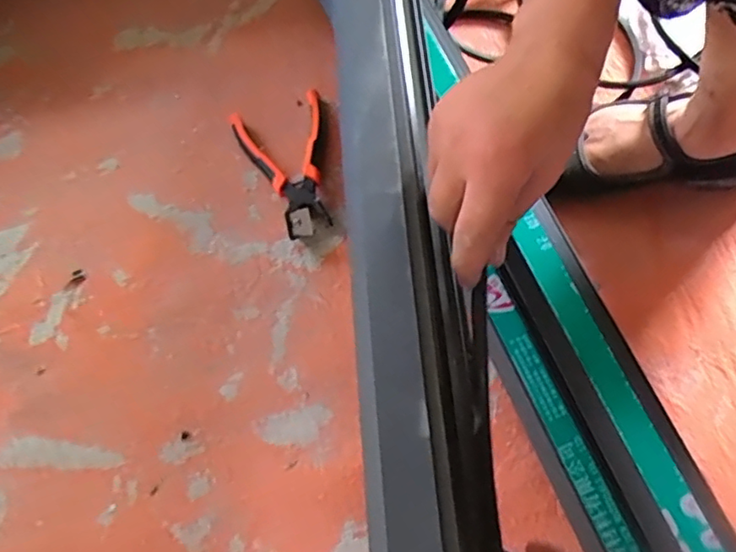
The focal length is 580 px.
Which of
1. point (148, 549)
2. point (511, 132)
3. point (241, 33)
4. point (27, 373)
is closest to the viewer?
point (511, 132)

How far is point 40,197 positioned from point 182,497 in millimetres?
332

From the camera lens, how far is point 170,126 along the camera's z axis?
62.3 cm

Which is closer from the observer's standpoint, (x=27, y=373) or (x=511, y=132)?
(x=511, y=132)

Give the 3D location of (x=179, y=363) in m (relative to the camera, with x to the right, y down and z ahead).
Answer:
(-0.164, 0.076, 0.524)

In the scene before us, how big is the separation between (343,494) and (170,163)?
37.0cm

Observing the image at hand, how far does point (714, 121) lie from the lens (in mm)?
434

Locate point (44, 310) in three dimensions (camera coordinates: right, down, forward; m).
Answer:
(-0.295, 0.031, 0.559)

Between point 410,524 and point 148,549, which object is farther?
point 148,549

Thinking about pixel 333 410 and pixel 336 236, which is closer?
pixel 333 410

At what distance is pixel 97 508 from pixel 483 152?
41.3 centimetres

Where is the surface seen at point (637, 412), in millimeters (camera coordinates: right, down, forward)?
(161, 82, 338)

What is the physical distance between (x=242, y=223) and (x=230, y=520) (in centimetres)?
26.5

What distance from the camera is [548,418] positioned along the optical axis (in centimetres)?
40.8

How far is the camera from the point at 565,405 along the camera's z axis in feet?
1.344

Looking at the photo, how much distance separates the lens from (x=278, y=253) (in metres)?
0.554

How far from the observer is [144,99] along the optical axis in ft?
2.082

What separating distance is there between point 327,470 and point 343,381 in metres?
0.072

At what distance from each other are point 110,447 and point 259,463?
0.412 ft

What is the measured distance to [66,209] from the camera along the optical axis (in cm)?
59.8

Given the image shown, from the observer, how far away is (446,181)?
0.317 m

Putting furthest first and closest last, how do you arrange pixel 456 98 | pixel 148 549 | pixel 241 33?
pixel 241 33, pixel 148 549, pixel 456 98

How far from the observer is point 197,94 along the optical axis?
0.655 m
